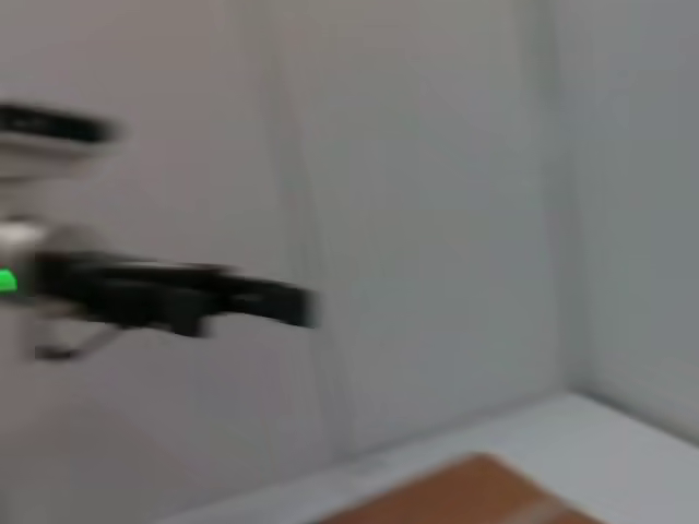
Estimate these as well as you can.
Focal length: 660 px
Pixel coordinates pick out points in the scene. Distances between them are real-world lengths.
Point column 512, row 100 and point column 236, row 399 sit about 51 centimetres from each other.
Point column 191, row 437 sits 74 centimetres from the camera.
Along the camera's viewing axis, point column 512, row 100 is 87 centimetres out.
